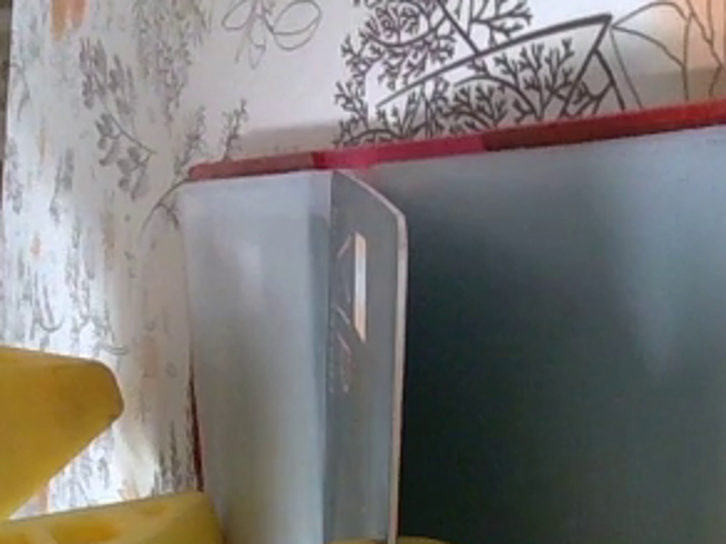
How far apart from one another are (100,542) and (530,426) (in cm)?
8.2

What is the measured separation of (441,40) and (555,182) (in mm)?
40

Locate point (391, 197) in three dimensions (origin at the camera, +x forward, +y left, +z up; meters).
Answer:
(0.119, -0.004, 0.009)

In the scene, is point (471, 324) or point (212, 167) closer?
point (471, 324)

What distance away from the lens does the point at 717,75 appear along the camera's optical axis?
83 mm

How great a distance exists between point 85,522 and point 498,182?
0.310 ft

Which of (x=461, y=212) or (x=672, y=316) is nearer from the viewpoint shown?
(x=672, y=316)

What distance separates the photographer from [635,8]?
0.303 feet

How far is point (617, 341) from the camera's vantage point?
0.279ft

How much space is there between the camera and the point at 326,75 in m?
0.156

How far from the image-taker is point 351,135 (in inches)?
5.83

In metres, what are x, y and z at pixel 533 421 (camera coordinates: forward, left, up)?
(0.097, -0.017, -0.015)

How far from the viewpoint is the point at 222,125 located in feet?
0.663

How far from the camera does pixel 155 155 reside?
0.249 metres

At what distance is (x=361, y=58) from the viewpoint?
0.474ft

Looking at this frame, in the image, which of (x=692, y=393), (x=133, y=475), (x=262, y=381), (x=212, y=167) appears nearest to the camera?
(x=692, y=393)
